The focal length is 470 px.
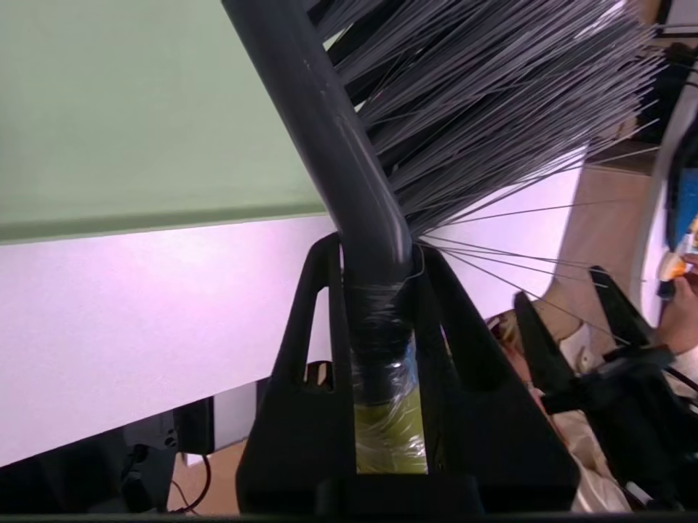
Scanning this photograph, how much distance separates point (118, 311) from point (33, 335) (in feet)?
0.15

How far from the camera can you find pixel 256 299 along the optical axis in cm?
35.9

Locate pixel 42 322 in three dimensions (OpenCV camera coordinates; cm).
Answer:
(-17.6, 3.5, 26.2)

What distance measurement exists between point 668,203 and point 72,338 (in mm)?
986

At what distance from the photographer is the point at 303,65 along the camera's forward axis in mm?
92

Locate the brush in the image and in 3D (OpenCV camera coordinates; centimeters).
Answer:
[344,145], at (-0.1, -2.4, 9.8)

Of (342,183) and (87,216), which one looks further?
(87,216)

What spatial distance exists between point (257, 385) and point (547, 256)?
0.48 metres

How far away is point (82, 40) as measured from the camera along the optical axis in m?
0.23

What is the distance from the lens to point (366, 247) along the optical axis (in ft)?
0.35

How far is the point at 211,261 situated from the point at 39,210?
109 millimetres

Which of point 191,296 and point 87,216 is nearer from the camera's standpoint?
point 87,216

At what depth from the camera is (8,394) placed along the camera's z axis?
10.28 inches

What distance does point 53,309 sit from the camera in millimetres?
264

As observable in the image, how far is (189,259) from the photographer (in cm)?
31.2

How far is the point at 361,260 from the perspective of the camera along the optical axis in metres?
0.11

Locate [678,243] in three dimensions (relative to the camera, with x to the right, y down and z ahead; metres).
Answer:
(0.669, -0.036, 0.965)

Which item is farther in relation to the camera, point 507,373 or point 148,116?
point 148,116
